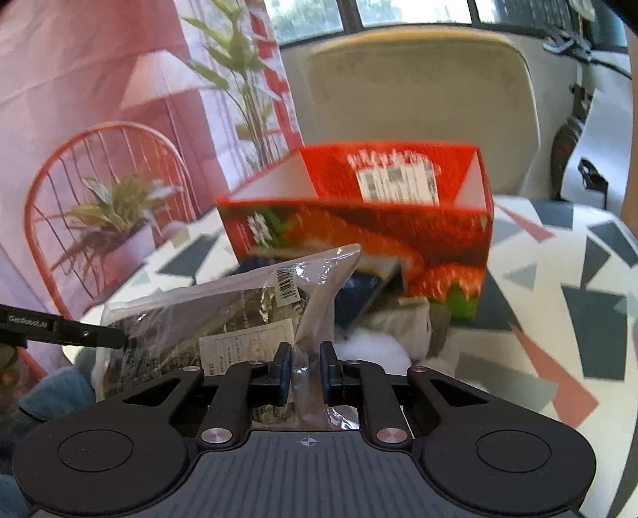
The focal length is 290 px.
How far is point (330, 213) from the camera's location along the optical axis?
11.04 inches

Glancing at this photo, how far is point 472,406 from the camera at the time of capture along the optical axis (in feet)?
0.205

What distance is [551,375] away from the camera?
7.70 inches

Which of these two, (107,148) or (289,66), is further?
(289,66)

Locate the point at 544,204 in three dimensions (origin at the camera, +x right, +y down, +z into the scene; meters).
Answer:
(0.465, -0.145, 0.426)

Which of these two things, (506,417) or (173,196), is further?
(173,196)

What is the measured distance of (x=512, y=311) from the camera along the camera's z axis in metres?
0.271

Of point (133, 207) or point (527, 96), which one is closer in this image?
point (527, 96)

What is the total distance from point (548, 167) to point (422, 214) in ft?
5.634

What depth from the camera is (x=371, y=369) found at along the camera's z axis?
92 millimetres

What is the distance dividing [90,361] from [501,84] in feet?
2.550

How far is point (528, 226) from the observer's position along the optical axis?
0.385 metres

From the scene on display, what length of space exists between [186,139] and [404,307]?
62.8 centimetres

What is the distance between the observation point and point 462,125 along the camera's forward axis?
412 mm

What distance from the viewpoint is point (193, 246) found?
564 mm

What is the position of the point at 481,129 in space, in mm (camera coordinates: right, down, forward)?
(307, -260, 403)

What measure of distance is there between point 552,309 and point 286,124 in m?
0.929

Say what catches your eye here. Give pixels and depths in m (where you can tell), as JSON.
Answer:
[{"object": "white cloth", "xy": [376, 350]}, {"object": "open red carton", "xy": [358, 230], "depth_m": 0.277}]
